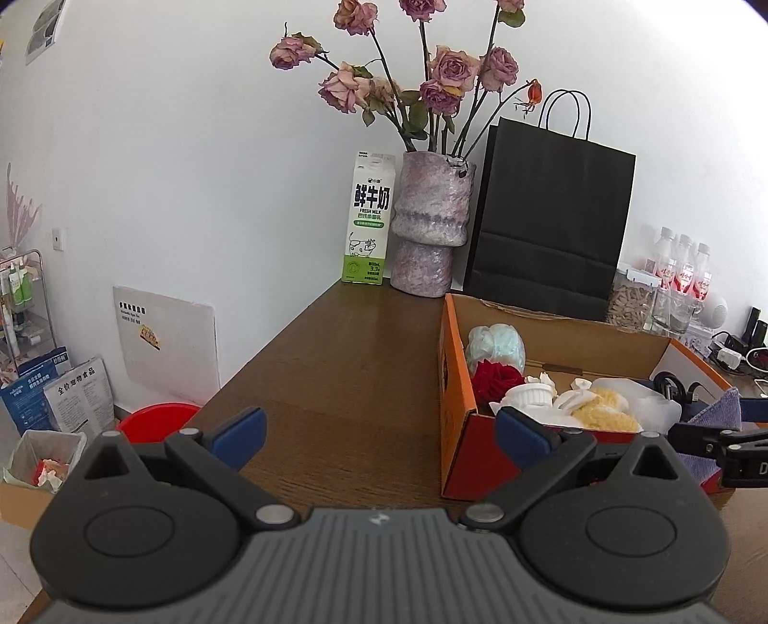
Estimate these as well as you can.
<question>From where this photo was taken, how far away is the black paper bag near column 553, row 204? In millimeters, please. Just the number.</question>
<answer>516</answer>
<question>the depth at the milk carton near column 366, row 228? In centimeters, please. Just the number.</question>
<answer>59.8</answer>
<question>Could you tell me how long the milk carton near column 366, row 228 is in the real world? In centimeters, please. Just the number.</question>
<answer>22.9</answer>
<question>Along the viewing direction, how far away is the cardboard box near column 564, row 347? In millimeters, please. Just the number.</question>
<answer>391</answer>
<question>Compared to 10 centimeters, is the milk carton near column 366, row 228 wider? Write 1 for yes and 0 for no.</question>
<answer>0</answer>
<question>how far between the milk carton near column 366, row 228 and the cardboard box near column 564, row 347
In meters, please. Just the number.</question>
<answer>0.372</answer>
